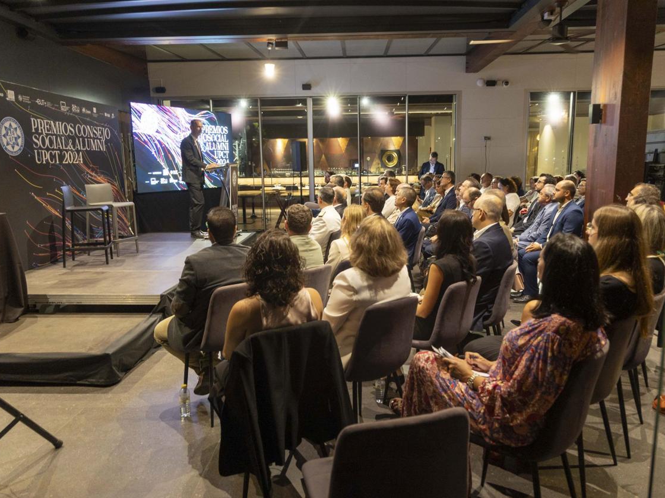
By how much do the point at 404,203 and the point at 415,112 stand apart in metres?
5.87

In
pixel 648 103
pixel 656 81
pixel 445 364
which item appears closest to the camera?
pixel 445 364

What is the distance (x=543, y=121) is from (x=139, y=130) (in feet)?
26.8

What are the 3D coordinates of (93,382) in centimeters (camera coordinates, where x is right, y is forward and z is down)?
(-171, 349, 96)

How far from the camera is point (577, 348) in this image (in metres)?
1.65

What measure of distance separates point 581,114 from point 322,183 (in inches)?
227

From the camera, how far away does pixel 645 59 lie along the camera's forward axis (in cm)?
427

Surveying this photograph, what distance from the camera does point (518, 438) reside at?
1.77m

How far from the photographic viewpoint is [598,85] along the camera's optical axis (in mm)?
4807

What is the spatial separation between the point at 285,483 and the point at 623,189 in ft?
12.9

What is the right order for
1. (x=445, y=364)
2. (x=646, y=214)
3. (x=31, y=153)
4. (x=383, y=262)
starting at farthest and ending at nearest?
1. (x=31, y=153)
2. (x=646, y=214)
3. (x=383, y=262)
4. (x=445, y=364)

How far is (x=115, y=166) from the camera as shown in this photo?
25.9 ft

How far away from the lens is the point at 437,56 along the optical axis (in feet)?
33.3

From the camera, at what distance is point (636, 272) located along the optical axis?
2.13m

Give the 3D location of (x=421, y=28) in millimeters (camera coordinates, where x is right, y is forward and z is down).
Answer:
(1251, 6787, -3092)

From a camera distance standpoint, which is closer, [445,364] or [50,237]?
[445,364]

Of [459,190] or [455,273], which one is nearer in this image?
[455,273]

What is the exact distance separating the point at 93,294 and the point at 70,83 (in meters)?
4.44

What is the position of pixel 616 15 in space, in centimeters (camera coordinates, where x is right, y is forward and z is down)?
(262, 446, -216)

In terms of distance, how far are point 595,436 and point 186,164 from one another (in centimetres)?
645

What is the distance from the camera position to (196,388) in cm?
322

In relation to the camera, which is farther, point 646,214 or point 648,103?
point 648,103

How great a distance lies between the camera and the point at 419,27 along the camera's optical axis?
6803 millimetres
